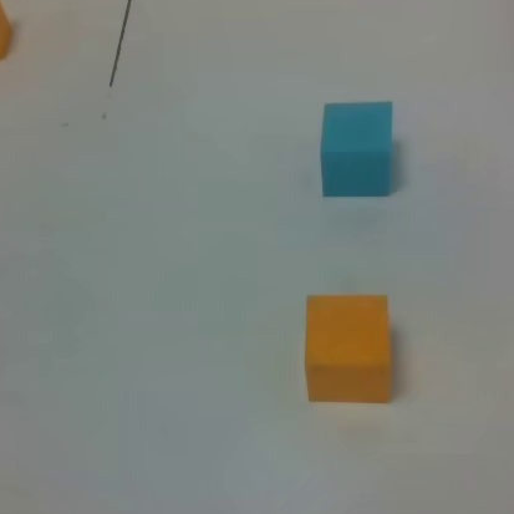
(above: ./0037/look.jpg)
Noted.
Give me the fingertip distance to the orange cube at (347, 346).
around 9.8 inches
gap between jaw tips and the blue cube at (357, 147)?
around 13.7 inches
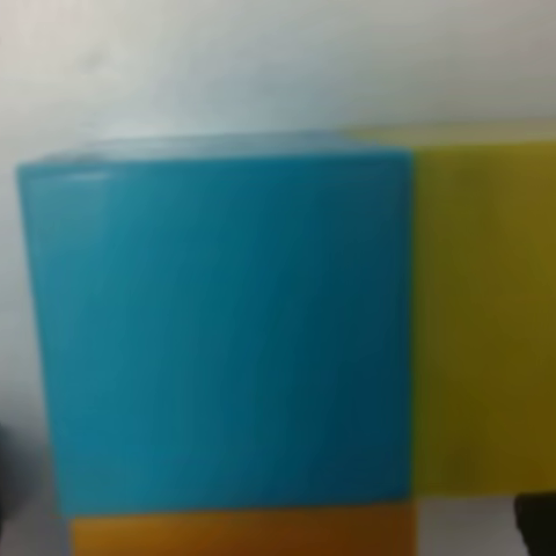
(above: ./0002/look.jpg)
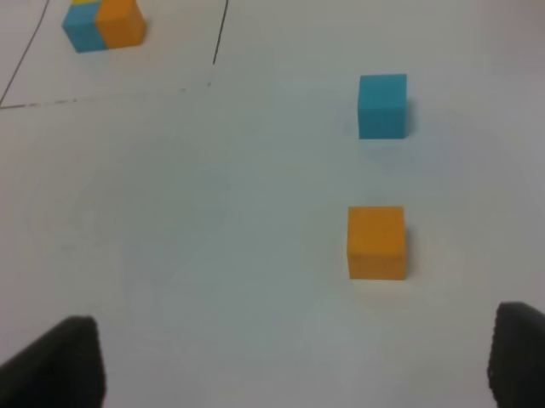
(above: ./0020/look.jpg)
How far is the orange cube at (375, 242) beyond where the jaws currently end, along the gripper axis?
around 8.8 inches
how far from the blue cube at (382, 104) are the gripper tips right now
around 13.7 inches
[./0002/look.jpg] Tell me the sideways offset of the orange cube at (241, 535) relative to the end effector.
left: 0.1 inches
